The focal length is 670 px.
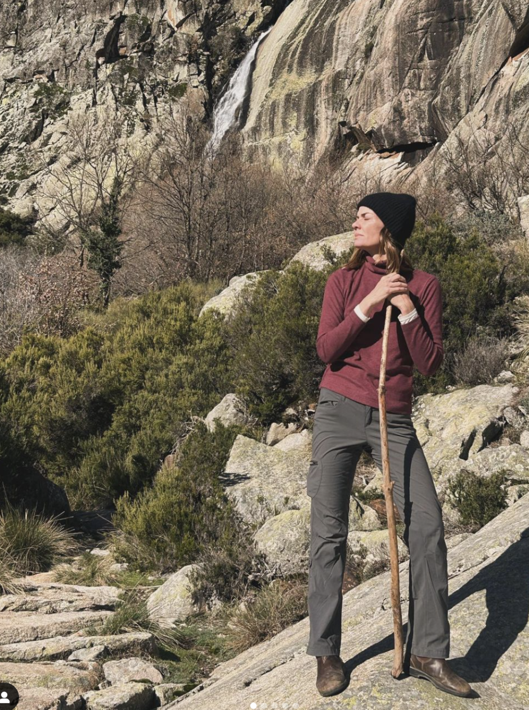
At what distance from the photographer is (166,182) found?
68.4 feet

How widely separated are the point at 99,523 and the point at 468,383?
5.15m

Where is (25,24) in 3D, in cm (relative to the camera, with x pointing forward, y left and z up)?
(4747, 1708, 2356)

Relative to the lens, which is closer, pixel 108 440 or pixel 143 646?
pixel 143 646

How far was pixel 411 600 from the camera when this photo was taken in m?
2.64

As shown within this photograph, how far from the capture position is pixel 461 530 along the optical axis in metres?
5.72

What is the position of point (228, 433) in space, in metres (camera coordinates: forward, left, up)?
(8.84, 0.47, -1.04)

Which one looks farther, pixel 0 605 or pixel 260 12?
pixel 260 12

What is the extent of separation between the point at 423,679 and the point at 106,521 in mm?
6764

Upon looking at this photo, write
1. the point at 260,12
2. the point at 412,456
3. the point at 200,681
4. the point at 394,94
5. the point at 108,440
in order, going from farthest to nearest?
the point at 260,12
the point at 394,94
the point at 108,440
the point at 200,681
the point at 412,456

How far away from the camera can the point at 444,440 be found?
732cm

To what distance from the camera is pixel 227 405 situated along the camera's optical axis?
10.1 meters

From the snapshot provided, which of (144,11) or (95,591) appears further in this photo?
(144,11)

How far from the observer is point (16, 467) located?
8.50m

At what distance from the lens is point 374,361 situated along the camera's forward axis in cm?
289

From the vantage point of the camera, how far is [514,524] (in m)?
4.27

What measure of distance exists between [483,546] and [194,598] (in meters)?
2.81

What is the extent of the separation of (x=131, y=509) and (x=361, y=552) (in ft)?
9.71

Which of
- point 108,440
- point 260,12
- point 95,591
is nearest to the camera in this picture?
point 95,591

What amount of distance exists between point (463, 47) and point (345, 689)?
88.2 ft

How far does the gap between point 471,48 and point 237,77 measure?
61.0ft

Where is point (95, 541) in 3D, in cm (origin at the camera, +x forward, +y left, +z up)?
(806, 205, -226)

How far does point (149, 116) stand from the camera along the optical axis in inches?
1586
